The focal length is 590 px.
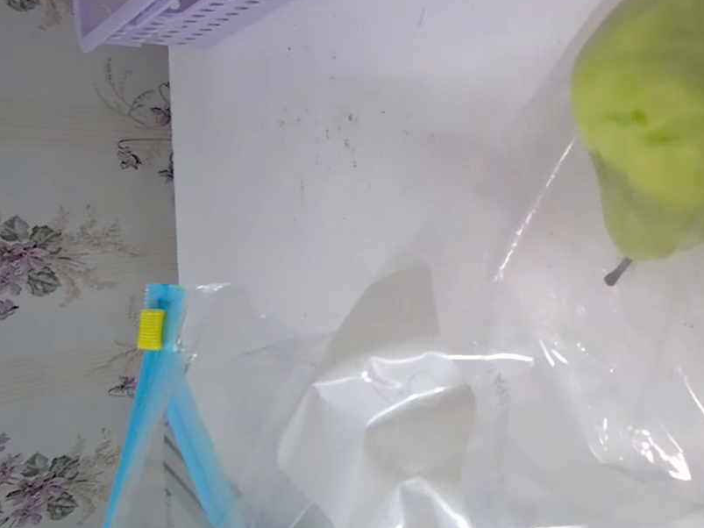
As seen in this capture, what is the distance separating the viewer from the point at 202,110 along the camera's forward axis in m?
0.556

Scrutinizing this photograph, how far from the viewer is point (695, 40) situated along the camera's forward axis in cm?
13.0

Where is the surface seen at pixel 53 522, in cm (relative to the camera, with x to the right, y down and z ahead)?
(-26.9, 23.4, 70.0)

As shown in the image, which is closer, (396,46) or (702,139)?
(702,139)

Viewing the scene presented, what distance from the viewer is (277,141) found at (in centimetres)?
44.9

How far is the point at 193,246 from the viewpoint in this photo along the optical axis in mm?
601

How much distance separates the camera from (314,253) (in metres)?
0.420

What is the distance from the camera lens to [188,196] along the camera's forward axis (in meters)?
0.600

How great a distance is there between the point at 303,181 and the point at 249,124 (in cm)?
8.7

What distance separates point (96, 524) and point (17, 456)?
0.340ft

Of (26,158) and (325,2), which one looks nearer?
(325,2)

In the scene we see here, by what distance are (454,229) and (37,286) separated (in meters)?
0.482

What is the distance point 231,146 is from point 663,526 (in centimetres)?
41.0

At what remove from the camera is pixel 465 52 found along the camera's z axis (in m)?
0.279

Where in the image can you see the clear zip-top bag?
(616, 467)

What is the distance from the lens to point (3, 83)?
0.621m

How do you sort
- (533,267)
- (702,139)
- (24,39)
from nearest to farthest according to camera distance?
(702,139), (533,267), (24,39)

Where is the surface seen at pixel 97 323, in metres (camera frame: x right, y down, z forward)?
(-0.228, 0.054, 0.687)
